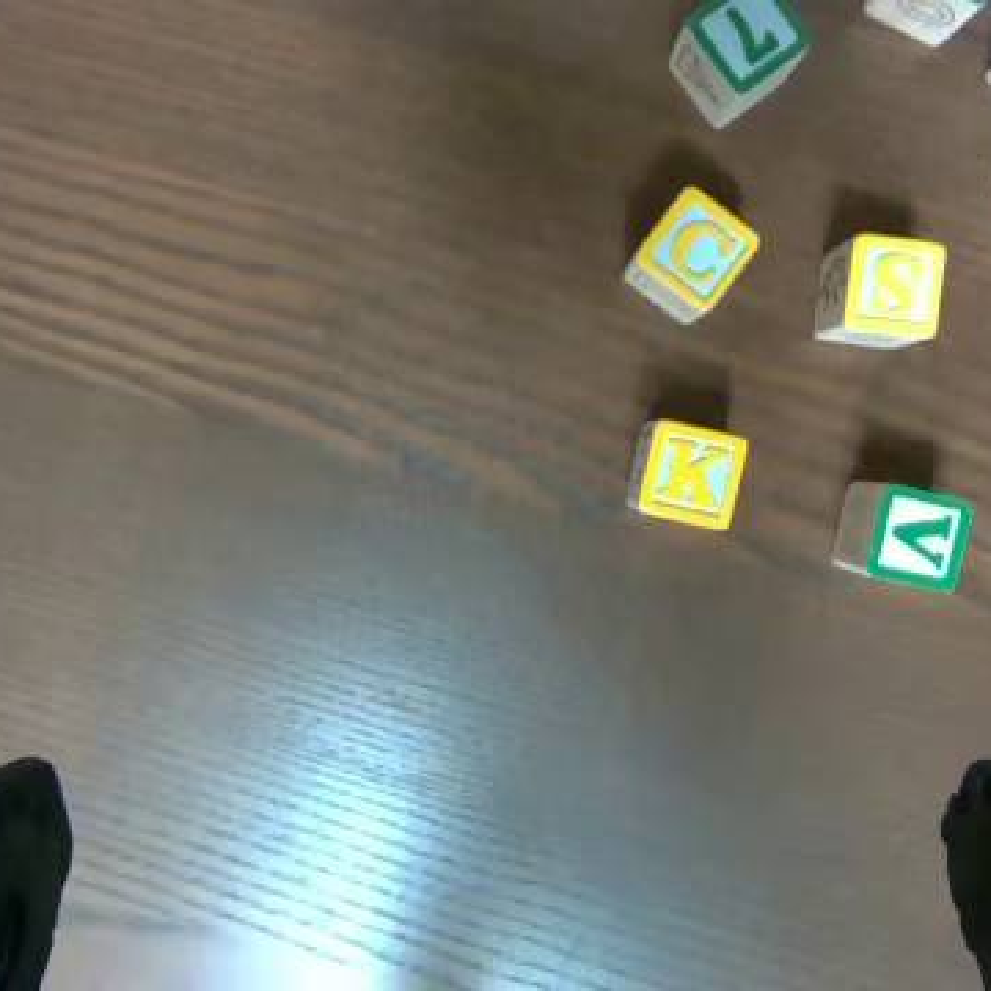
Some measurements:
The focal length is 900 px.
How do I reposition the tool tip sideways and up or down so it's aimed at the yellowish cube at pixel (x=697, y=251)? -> 2.5 inches right and 0.7 inches up
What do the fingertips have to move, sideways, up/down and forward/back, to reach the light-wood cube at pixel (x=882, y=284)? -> 4.8 inches right, 0.3 inches up and 8.4 inches forward
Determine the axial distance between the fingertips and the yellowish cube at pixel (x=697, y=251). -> 8.6 inches
